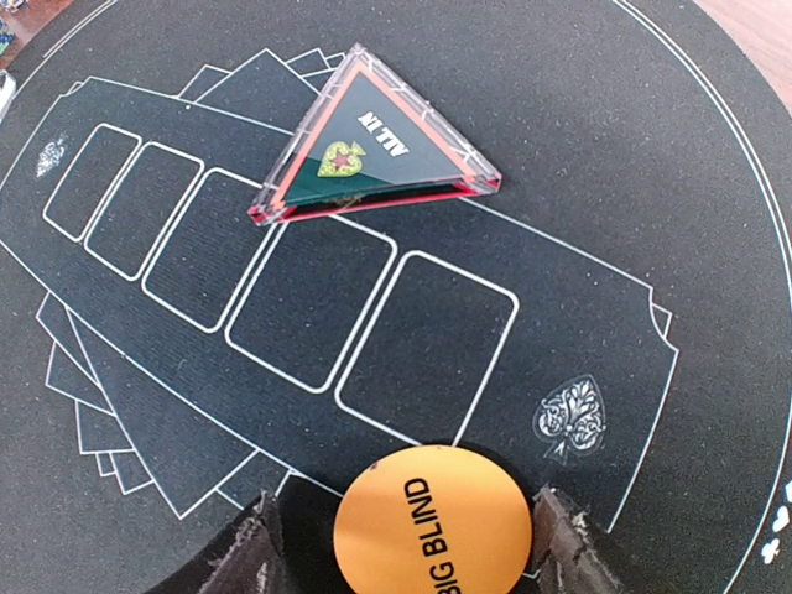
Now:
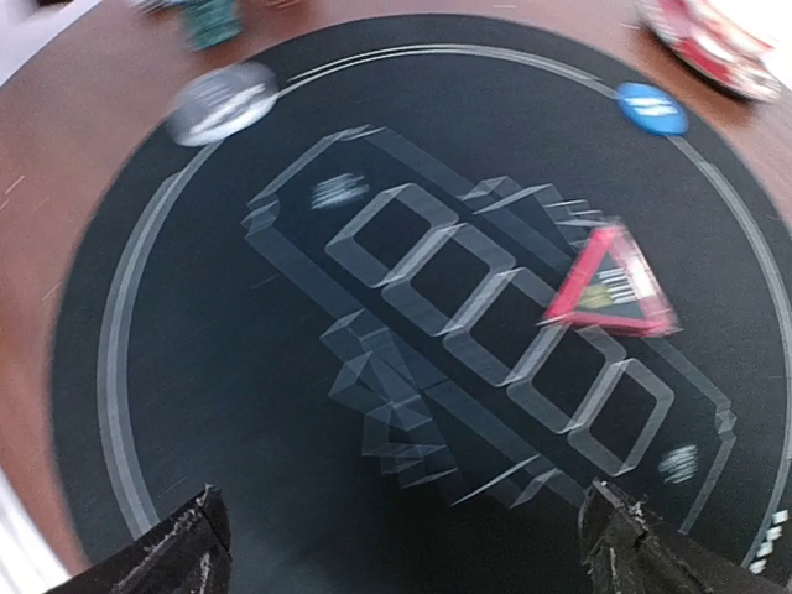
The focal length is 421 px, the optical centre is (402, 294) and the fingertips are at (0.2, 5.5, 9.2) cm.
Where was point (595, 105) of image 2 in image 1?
out of view
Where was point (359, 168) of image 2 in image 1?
[72, 122]
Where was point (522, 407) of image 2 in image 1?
[251, 357]
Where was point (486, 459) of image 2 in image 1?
[209, 446]
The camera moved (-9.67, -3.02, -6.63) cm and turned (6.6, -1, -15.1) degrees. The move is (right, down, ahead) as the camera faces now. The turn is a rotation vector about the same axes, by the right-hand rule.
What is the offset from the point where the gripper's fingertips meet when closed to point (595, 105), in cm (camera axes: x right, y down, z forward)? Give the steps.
Match in image 1: out of view, so can't triangulate
Depth by eye ≈ 24.1 cm
Right of the camera ≈ 12.9 cm
Down from the camera ≈ -12.6 cm
Offset = (right, down, depth) - fingertips = (12.9, -12.6, 24.1) - (0.2, 5.5, 9.2) = (12.7, -18.1, 14.9) cm
Between the fingers? no
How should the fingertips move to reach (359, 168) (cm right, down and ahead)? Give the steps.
Match in image 1: (72, 122)
Lens distortion: too large to triangulate
Depth by eye ≈ 21.4 cm
Right of the camera ≈ -2.2 cm
Down from the camera ≈ -6.6 cm
Offset = (right, down, depth) - fingertips = (-2.2, -6.6, 21.4) - (0.2, 5.5, 9.2) = (-2.4, -12.1, 12.2) cm
Between the fingers? no
